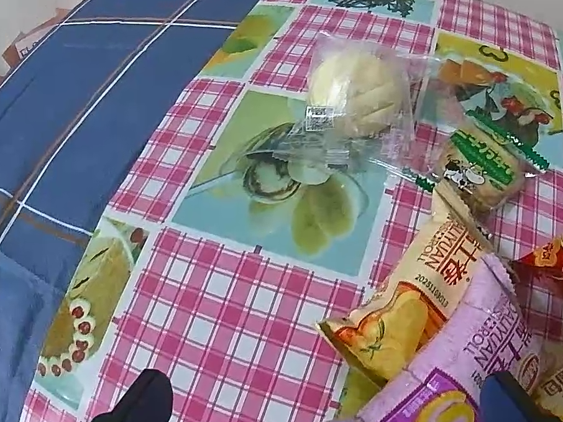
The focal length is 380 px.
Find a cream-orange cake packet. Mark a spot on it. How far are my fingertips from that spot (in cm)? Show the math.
Where the fingertips would meet: at (323, 365), depth ≈ 13.1 cm
Cream-orange cake packet: at (379, 337), depth ≈ 15.4 cm
Forward = object depth − fingertip depth = 15.4 − 13.1 = 2.3 cm
Right of the fingertips ≈ 2.3 cm
Down from the fingertips ≈ -0.6 cm
Straight-line distance = √(forward² + right² + down²) = √(2.3² + 2.3² + (-0.6)²) = 3.3 cm
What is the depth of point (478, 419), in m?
0.119
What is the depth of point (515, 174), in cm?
20.1
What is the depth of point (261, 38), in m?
0.276
